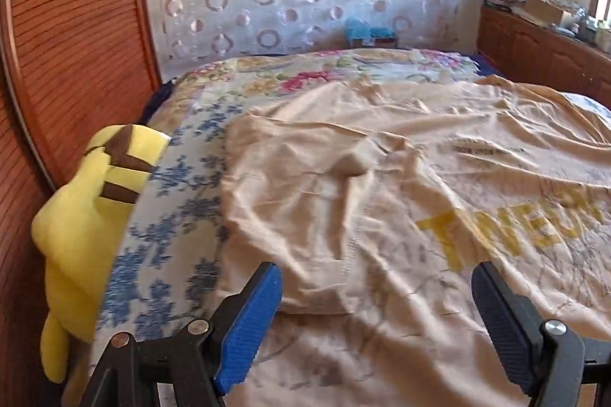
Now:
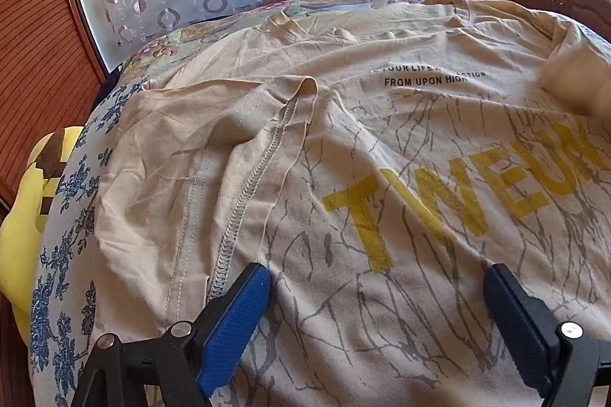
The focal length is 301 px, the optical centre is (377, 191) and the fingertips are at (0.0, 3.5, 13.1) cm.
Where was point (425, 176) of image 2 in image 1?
[482, 216]
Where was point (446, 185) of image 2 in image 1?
[495, 224]
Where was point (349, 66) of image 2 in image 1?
[426, 132]
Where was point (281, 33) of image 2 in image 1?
[369, 94]
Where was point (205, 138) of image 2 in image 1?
[329, 167]
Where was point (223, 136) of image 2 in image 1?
[342, 169]
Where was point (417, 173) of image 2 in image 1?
[477, 214]
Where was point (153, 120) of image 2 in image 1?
[275, 143]
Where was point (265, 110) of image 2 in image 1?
[373, 155]
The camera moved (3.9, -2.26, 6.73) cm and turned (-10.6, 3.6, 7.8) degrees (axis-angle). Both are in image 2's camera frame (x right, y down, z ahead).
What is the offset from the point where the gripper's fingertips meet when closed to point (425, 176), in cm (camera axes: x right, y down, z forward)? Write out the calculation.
Same point in image 1: (482, 216)
Lens distortion: too large to triangulate
Estimated depth ≈ 14.4 cm
Right of the camera = (x - centre x) * depth / focal length = (425 - 377) * 14.4 / 301 = 2.3 cm
Down from the camera = (y - centre y) * depth / focal length = (176 - 191) * 14.4 / 301 = -0.7 cm
From the fingertips = (right, down, depth) - fingertips = (2.3, -0.7, 14.4) - (0.0, 3.5, 13.1) = (2.3, -4.2, 1.3) cm
Between the fingers? no
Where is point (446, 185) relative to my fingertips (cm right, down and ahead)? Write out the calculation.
Same point in image 1: (495, 224)
Lens distortion: small
Without the rotation = (495, 224) rotated by (10.6, -3.6, -7.8) degrees = (473, 153)
Disparity in y = 153 - 185 = -32 px
Pixels from centre = 153 - 191 = -38 px
Depth = (focal length * move down - pixels from centre * move ahead) / disparity = (301 * (-2.26) - (-38) * 6.73) / (-32) = (-680.26 - (-255.74)) / (-32) = -424.52 / (-32) = 13.3 cm
Right of the camera = (x - centre x) * depth / focal length = (446 - 377) * 13.3 / 301 = 3.0 cm
Down from the camera = (y - centre y) * depth / focal length = (185 - 191) * 13.3 / 301 = -0.3 cm
From the fingertips = (right, down, depth) - fingertips = (3.0, -0.3, 13.3) - (0.0, 3.5, 13.1) = (3.0, -3.8, 0.2) cm
Between the fingers? no
